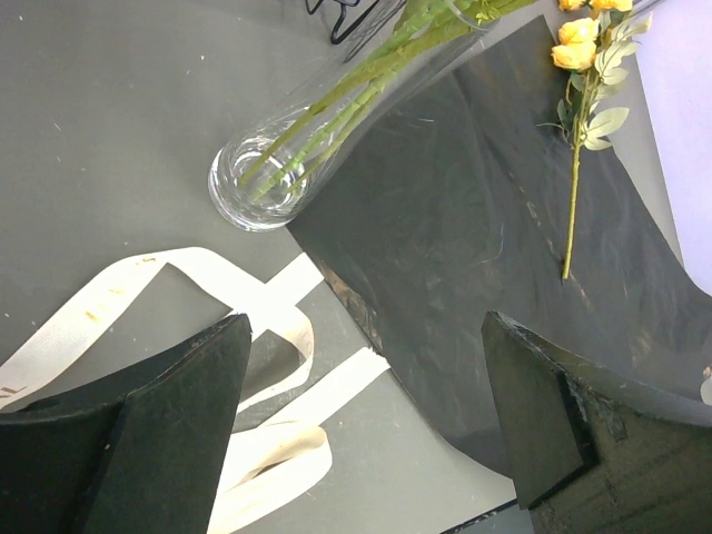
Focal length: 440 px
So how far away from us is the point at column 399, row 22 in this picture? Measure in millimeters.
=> 162 mm
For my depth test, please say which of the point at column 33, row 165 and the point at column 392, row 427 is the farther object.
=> the point at column 392, row 427
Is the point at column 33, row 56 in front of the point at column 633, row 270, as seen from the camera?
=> yep
